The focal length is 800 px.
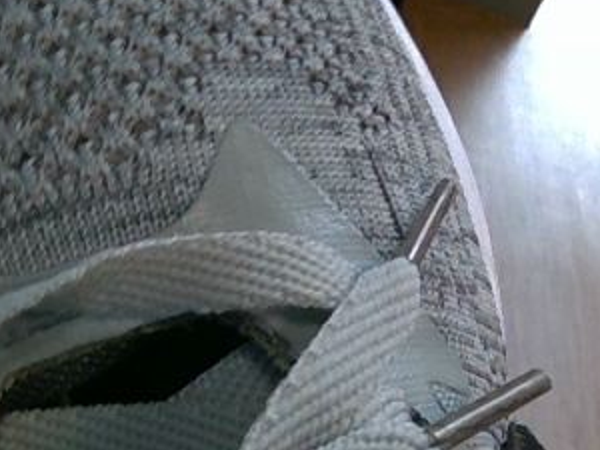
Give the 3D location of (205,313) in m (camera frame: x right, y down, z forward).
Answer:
(-0.009, 0.008, 0.078)

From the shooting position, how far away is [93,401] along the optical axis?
7.9cm

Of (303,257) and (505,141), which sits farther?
(505,141)

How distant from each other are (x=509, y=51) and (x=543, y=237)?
1.155ft

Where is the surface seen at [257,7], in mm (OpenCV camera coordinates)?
(-5, -27, 104)

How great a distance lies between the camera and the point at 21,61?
3.87 inches

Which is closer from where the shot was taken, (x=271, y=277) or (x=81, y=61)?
(x=271, y=277)

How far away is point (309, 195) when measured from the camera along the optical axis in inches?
3.63

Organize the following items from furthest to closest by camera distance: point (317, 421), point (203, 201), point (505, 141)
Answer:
point (505, 141), point (203, 201), point (317, 421)

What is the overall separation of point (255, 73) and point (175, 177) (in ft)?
0.056

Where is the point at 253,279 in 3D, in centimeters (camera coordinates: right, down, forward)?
(-0.4, 0.5, 7.8)

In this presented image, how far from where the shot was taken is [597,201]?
941 mm

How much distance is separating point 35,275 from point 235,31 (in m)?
0.038

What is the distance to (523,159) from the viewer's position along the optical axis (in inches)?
37.33

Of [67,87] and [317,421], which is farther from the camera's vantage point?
[67,87]

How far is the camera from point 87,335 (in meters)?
0.077

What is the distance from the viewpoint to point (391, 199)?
3.74 inches

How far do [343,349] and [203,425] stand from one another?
0.60 inches

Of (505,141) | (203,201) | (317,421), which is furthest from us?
(505,141)

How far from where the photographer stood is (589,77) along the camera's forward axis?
113.5cm

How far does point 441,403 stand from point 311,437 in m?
0.020

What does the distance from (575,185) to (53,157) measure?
0.931m

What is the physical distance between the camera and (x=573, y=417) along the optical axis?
2.347 ft
